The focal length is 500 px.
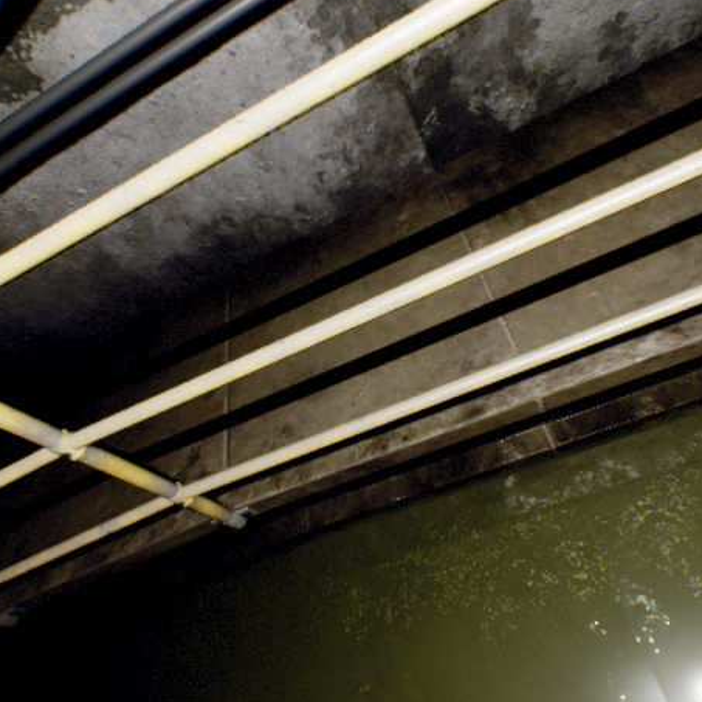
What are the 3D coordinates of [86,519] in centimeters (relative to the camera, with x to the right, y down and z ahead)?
(-120, 77, 228)

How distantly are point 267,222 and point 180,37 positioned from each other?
0.93 metres

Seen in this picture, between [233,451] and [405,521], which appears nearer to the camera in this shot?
[233,451]

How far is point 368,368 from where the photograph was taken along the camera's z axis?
2.02 metres

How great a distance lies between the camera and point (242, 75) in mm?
2027

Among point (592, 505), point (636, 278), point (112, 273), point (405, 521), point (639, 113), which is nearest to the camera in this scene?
point (636, 278)

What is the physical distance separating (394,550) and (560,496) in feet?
2.74

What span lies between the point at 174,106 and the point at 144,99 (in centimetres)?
11

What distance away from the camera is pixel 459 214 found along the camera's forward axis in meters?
2.25

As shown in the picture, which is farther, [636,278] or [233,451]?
[233,451]

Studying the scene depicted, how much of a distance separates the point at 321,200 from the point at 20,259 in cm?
180

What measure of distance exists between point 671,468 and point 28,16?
3062 millimetres

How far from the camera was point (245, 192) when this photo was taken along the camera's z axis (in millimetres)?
2447

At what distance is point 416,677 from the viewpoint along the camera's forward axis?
224cm

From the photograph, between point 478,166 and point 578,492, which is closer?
point 578,492

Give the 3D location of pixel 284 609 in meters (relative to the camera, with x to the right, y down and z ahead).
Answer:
(-0.36, 1.39, 2.69)

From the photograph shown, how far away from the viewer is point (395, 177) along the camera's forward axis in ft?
8.21

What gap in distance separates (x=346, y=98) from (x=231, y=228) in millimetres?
877

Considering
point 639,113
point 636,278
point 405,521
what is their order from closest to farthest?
point 636,278
point 639,113
point 405,521

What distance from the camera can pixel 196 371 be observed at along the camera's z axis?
2.50 metres

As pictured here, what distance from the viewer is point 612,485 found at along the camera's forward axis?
218cm

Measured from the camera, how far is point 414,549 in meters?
2.44

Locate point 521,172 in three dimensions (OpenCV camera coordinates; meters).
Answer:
(0.77, -0.80, 2.22)
